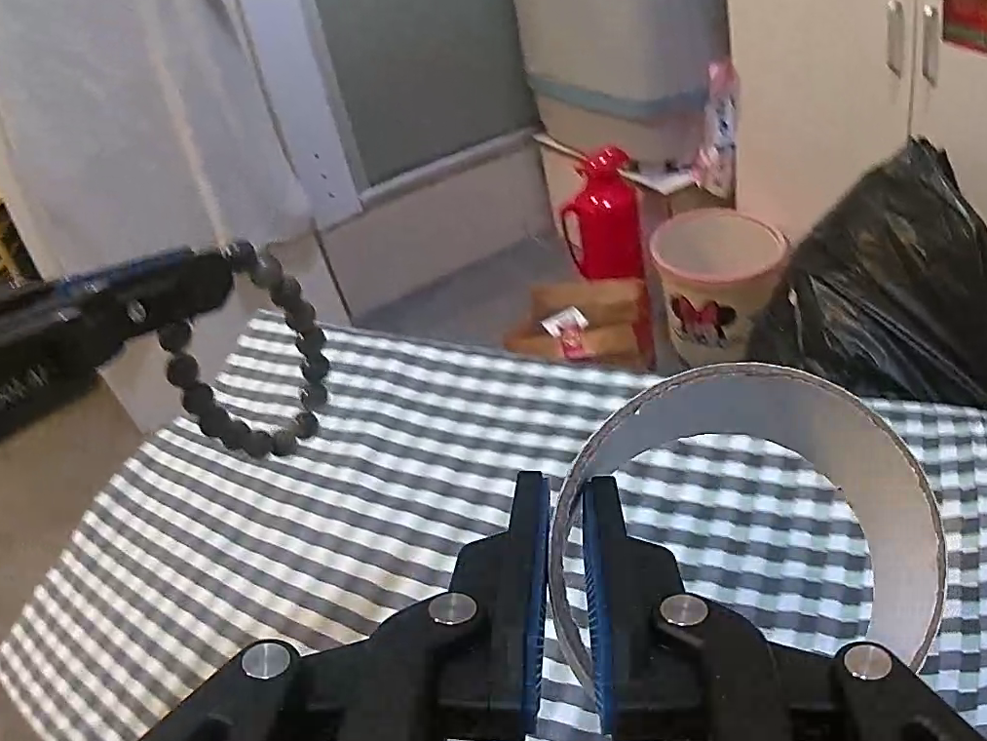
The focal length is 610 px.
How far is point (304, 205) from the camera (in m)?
1.196
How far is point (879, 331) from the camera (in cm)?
71.1
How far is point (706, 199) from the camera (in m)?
1.143
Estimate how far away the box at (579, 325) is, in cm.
92.5
